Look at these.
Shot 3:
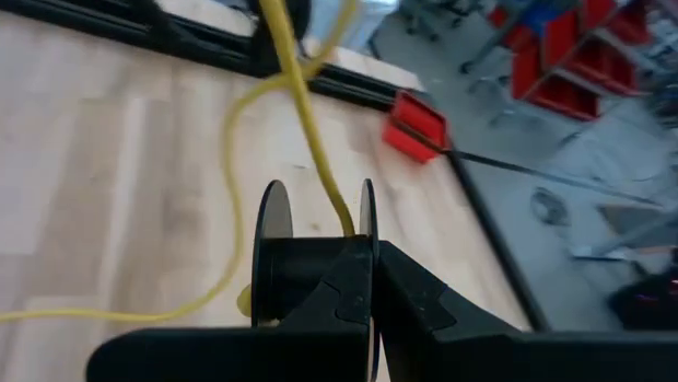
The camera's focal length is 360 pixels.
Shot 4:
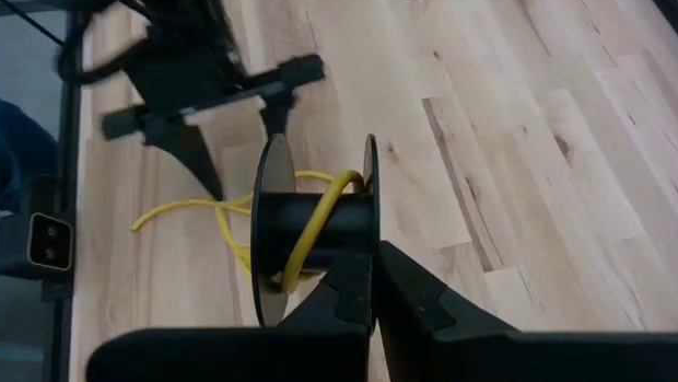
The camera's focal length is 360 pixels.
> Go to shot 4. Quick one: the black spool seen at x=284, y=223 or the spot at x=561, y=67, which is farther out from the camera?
The spot at x=561, y=67.
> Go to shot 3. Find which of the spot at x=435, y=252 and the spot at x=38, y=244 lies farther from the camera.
The spot at x=435, y=252.
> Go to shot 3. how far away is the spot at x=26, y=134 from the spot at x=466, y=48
4163 millimeters.
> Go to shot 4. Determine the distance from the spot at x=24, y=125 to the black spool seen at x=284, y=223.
623 millimeters.
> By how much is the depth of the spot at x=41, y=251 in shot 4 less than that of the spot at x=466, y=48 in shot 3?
3562 millimeters.
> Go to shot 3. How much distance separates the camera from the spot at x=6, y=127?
333 millimeters.
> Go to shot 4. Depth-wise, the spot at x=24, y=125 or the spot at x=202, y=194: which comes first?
The spot at x=202, y=194.
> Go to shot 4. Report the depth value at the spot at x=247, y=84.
286 millimeters.
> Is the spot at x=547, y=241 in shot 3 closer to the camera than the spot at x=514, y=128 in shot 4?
No.
